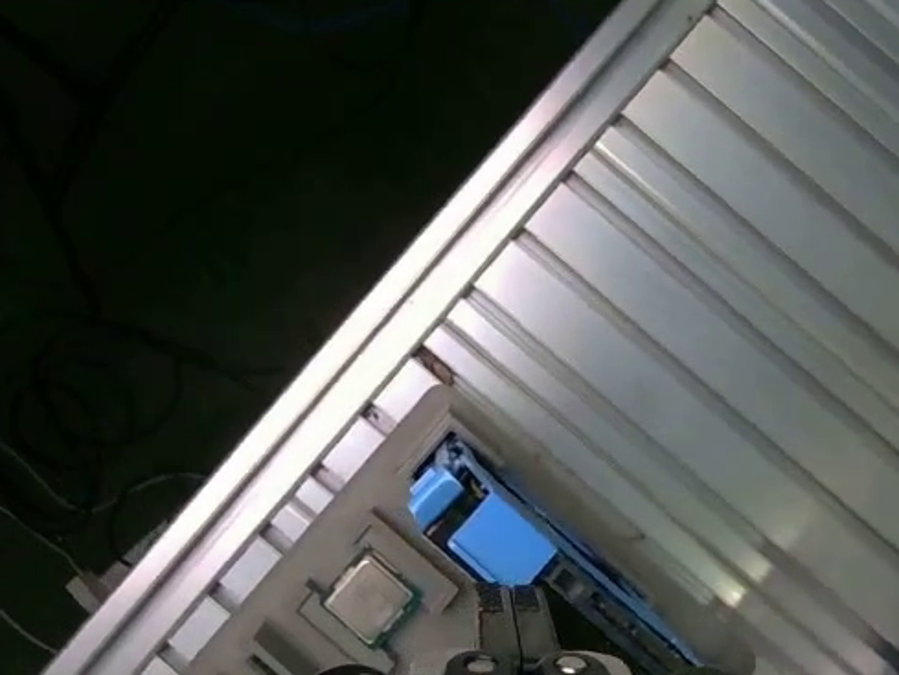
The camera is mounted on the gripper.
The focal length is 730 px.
I'm about to grab the processor chip. How wide is it? I need it in centimeters. Use a full sentence. -> In reality, the processor chip is 3.6 cm wide.
